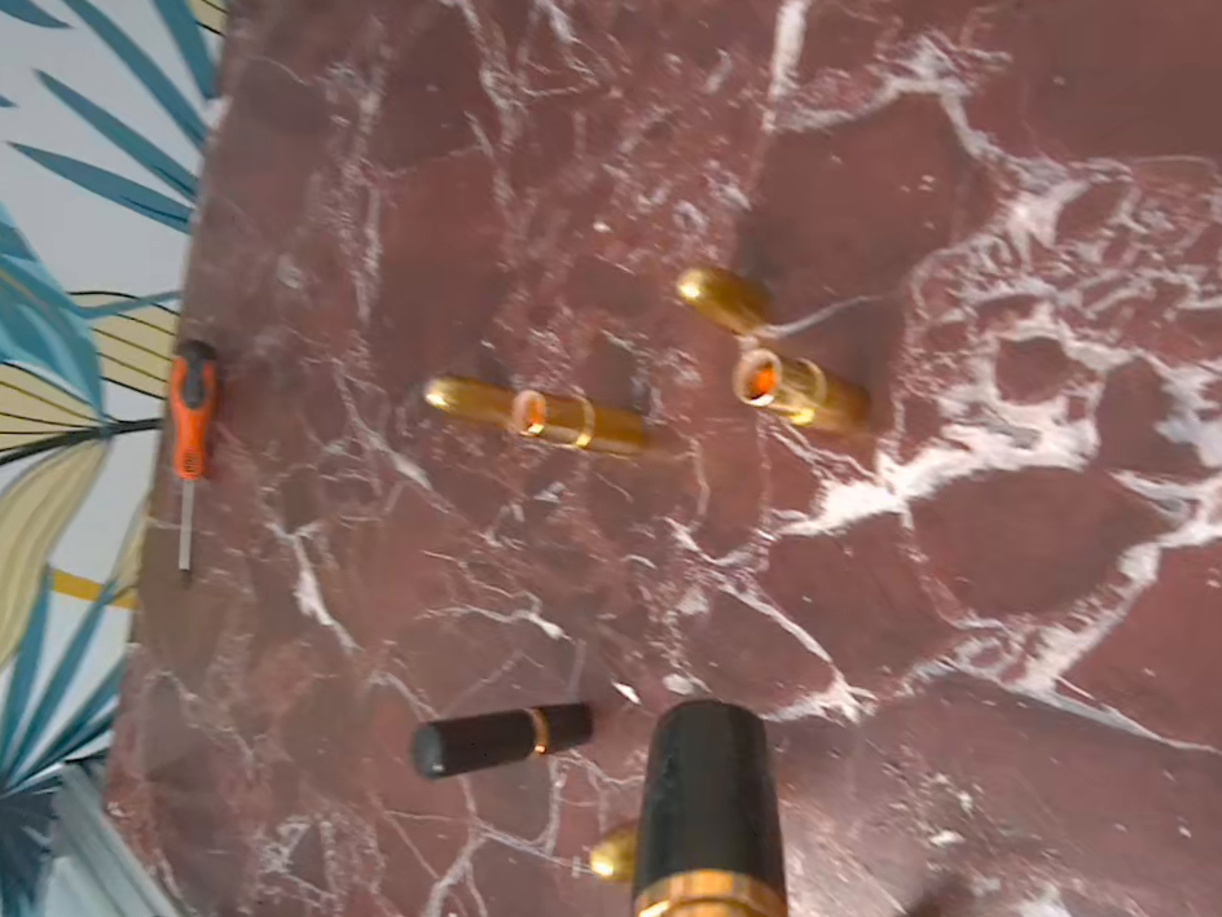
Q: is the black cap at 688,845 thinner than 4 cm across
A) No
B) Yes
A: B
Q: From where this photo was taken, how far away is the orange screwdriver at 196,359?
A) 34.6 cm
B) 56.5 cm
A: B
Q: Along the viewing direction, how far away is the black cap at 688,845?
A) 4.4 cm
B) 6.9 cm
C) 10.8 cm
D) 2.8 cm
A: C
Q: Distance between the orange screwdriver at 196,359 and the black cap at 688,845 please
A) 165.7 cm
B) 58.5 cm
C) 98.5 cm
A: B
